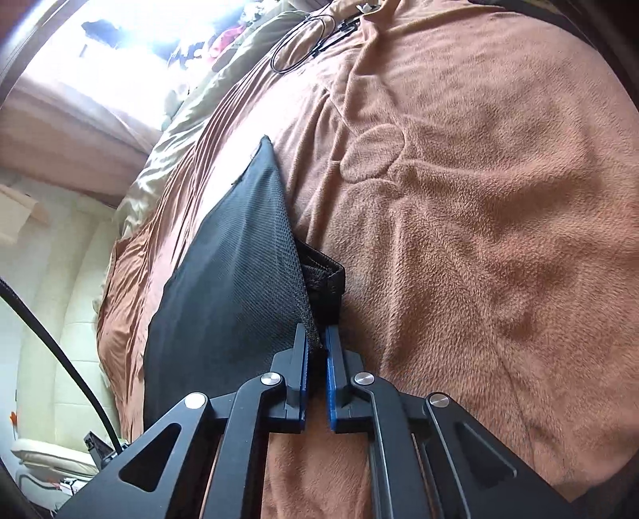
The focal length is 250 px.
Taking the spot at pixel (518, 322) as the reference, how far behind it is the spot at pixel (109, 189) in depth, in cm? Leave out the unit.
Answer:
98.5
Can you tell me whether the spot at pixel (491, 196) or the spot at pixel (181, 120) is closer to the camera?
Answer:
spot at pixel (491, 196)
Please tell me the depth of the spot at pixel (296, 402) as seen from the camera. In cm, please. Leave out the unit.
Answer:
7.4
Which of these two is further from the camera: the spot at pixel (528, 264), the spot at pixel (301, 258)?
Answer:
spot at pixel (301, 258)
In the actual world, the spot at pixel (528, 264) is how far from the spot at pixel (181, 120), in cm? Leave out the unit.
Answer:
116.2
